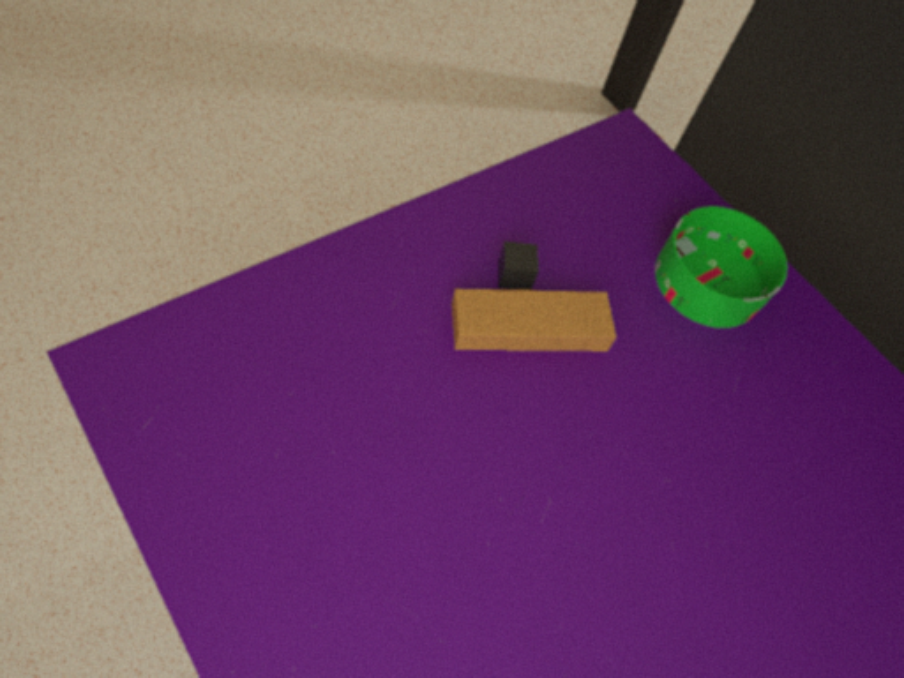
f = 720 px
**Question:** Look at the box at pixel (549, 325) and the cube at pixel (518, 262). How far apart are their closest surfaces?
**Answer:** ~2.0 cm

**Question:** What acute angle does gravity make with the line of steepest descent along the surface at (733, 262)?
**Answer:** ~89°

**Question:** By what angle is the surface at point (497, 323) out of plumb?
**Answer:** ~90°

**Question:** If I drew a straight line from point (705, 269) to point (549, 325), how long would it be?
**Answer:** ~23.2 cm

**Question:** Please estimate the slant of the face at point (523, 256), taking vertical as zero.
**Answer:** ~90°

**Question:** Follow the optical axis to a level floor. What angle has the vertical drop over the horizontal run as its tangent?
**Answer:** ~58°

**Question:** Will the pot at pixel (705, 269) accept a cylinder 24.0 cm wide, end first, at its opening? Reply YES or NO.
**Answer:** NO

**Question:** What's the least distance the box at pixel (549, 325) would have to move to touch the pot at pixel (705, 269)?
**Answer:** ~8.3 cm

